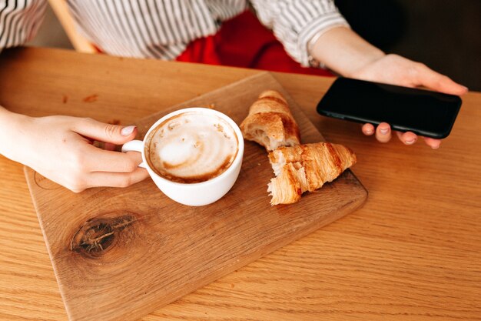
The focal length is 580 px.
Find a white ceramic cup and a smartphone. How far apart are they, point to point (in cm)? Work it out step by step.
White ceramic cup: pixel (193, 188), depth: about 53.5 cm
Smartphone: pixel (391, 106), depth: about 62.1 cm
Gap in the image plane: about 22.2 cm
Depth gap = 62.1 - 53.5 = 8.6 cm
Total distance = sqrt(gap in the image plane^2 + depth gap^2) = sqrt(22.2^2 + 8.6^2) = 23.8 cm
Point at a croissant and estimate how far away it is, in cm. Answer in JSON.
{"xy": [306, 168], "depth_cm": 57.6}
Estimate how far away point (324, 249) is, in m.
0.562
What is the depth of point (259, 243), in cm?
54.9
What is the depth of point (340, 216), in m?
0.580
